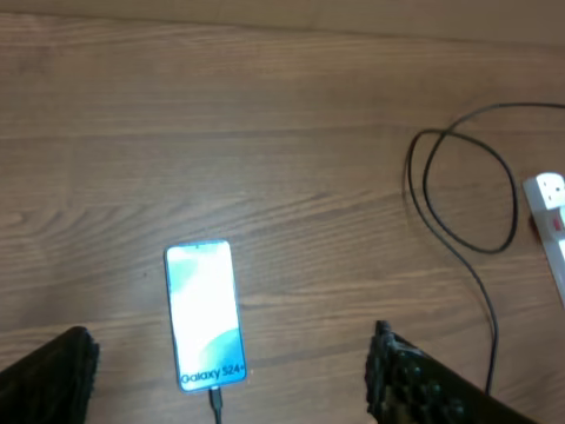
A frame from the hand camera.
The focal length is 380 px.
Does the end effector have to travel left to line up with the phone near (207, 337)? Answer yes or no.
Yes.
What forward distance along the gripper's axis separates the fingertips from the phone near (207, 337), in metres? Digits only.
0.249
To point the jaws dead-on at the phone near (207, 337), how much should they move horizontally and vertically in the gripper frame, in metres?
0.032 left / 0.238 down
